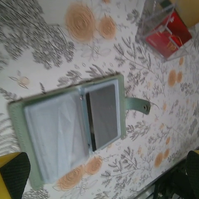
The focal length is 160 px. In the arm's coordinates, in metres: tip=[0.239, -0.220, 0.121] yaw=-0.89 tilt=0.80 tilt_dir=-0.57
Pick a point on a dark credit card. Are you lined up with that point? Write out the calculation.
Dark credit card: at (102, 113)
Spot straight below the gripper: (39, 119)
Error right in the picture ≈ 0.088 m
Error up in the picture ≈ -0.015 m (as if seen from straight overhead; perspective puts the point's pixel above the landing spot)
Picture right, in the arm's axes = (cos(yaw), sin(yaw)) = (cos(-0.89), sin(-0.89)) = (0.629, -0.777)
Picture up, in the arm's axes = (-sin(yaw), cos(yaw)) = (0.777, 0.629)
Move = error right · picture right + error up · picture up = 0.088 · (0.629, -0.777) + (-0.015) · (0.777, 0.629) = (0.044, -0.078) m
Goal = tip + move = (0.239, -0.220) + (0.044, -0.078) = (0.283, -0.298) m
Length of the move = √(0.044² + (-0.078)²) = 0.090 m
Lined up (within 0.02 m)? 0.090 ≥ 0.02, so no
